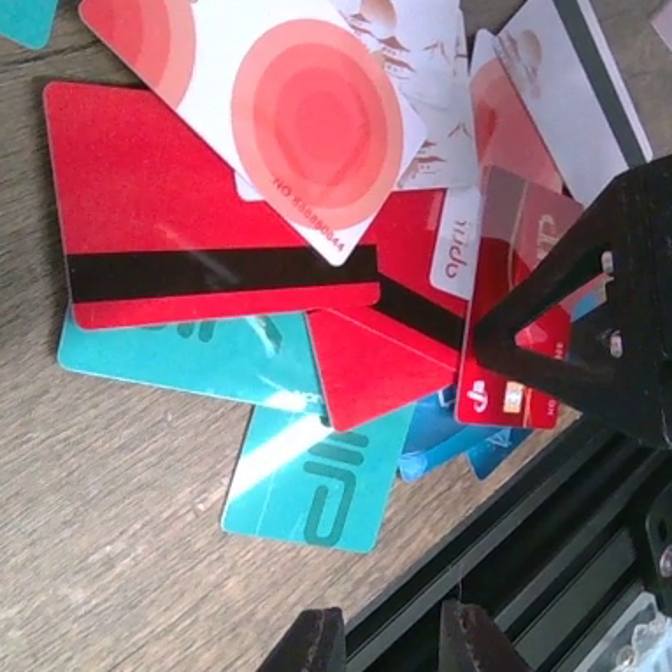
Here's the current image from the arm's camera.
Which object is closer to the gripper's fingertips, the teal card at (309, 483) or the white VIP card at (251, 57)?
The teal card
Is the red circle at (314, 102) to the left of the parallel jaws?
Yes
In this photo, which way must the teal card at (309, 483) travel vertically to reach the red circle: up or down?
Up
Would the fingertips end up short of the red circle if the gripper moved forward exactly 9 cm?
Yes
